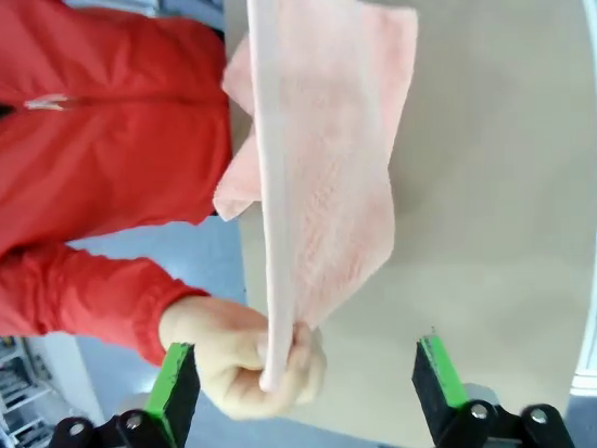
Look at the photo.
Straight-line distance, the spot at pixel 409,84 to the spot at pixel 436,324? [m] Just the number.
0.366

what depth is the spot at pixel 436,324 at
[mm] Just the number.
574

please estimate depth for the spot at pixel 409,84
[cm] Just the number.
52.8

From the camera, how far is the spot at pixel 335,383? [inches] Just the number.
27.1

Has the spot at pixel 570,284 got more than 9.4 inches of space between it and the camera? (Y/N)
Y.

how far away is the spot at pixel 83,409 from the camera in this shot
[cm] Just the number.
333.4

